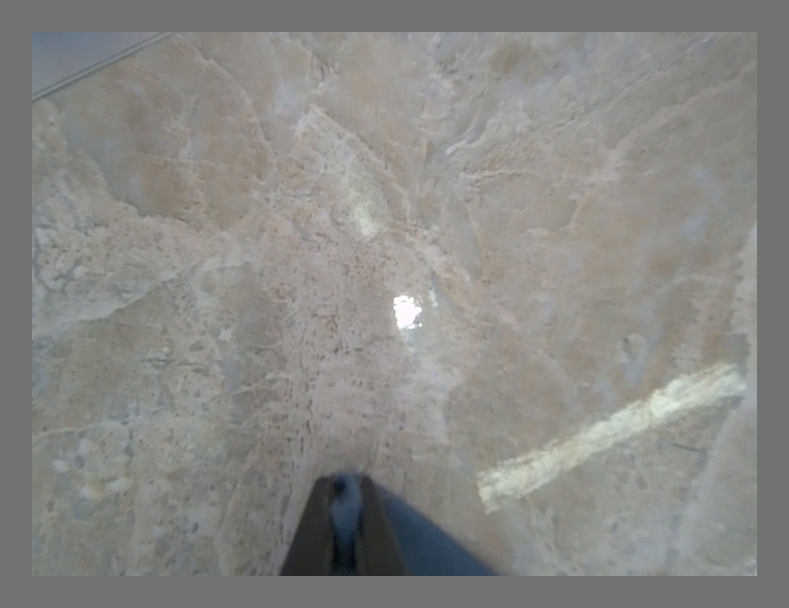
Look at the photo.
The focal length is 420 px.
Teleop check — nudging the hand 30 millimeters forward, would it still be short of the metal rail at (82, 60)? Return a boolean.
True
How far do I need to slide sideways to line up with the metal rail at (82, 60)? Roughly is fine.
That's 74 millimeters left.
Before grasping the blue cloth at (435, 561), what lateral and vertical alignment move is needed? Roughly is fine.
21 millimeters right and 16 millimeters down.
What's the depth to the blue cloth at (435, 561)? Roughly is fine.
The depth is 98 millimeters.
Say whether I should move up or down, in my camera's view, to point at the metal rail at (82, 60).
The answer is up.
